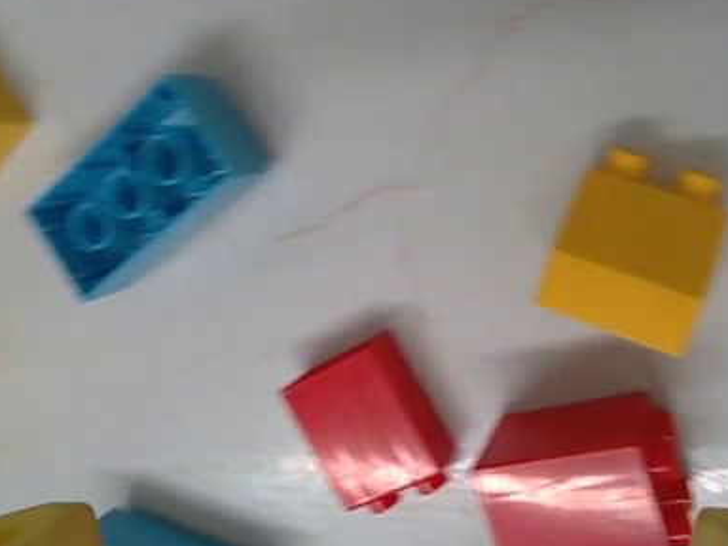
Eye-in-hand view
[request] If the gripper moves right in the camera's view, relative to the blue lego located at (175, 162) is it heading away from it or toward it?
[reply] away from it
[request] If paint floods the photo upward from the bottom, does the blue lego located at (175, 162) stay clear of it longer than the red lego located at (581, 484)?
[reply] yes
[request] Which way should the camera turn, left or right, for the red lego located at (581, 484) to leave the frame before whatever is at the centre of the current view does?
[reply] left
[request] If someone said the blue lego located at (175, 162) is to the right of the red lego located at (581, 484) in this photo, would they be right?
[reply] no
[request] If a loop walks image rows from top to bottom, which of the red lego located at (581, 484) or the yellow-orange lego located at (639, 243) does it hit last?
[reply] the red lego
